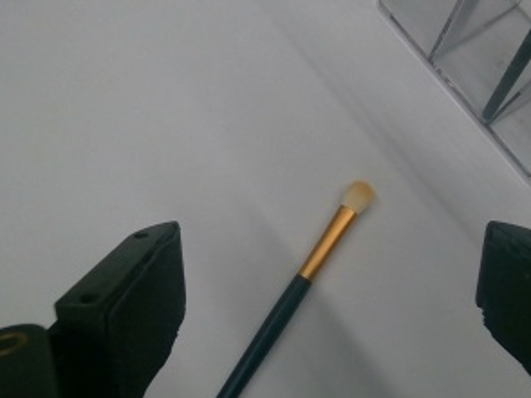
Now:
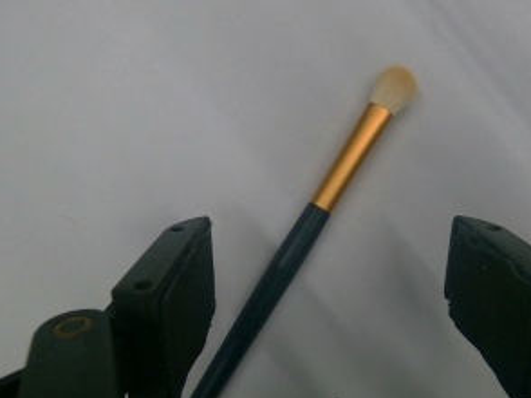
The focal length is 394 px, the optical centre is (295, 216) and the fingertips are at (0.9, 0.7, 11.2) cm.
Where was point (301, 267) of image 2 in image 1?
[289, 323]
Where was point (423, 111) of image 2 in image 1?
[380, 211]
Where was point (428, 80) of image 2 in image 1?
[383, 191]
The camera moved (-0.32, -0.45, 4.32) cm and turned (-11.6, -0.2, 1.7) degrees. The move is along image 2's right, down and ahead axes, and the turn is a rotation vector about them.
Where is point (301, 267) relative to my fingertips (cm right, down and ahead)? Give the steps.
Match in image 1: (289, 323)
Lens distortion: small
Corrected for the turn = (289, 323) rotated by (11.6, 0.2, -1.7) degrees = (292, 241)
Shift in y = 241 − 267 = -26 px
Pixels from centre = 241 − 216 = 25 px
Depth = (focal length × move down − pixels from centre × move ahead) ÷ shift = (394 × (-0.45) − 25 × 4.32) ÷ (-26) = (-177.3 − 108) ÷ (-26) = -285.3 ÷ (-26) = 11.0 cm
Right of the camera = (x − centre x) × depth ÷ focal length = (301 − 295) × 11.0 ÷ 394 = 0.2 cm
Down from the camera = (y − centre y) × depth ÷ focal length = (267 − 216) × 11.0 ÷ 394 = 1.4 cm
From the fingertips = (right, down, depth) − fingertips = (0.2, 1.4, 11.0) − (0.9, 0.7, 11.2) = (-0.7, 0.7, -0.2) cm
Is that point where the fingertips would close? yes
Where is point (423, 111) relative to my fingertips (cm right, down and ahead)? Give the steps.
Match in image 1: (380, 211)
Lens distortion: small
Corrected for the turn = (380, 211) rotated by (11.6, 0.2, -1.7) degrees = (382, 127)
Shift in x = 382 − 423 = -41 px
Pixels from centre = 382 − 295 = 87 px
Depth = (focal length × move right − pixels from centre × move ahead) ÷ shift = (394 × (-0.32) − 87 × 4.32) ÷ (-41) = (-126.08 − 375.84) ÷ (-41) = -501.92 ÷ (-41) = 12.2 cm
Right of the camera = (x − centre x) × depth ÷ focal length = (423 − 295) × 12.2 ÷ 394 = 4.0 cm
Down from the camera = (y − centre y) × depth ÷ focal length = (111 − 216) × 12.2 ÷ 394 = -3.3 cm
From the fingertips = (right, down, depth) − fingertips = (4.0, -3.3, 12.2) − (0.9, 0.7, 11.2) = (3.1, -4.0, 1.0) cm
Is that point where the fingertips would close? no
